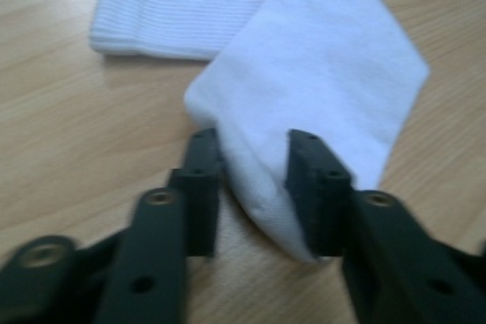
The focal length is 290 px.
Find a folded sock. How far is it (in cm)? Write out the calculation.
Pixel: (312, 101)
Endpoints: (234, 36), (382, 171)
Span in pixels = sqrt((382 - 234)**2 + (171 - 36)**2) = 200 px
True span ~ 8.4 cm
Distance = focal length * true span / span in pixels = 290 * 8.4 / 200 = 12.2 cm
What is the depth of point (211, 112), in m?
0.102
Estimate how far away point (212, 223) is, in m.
0.078
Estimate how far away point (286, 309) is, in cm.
9.3
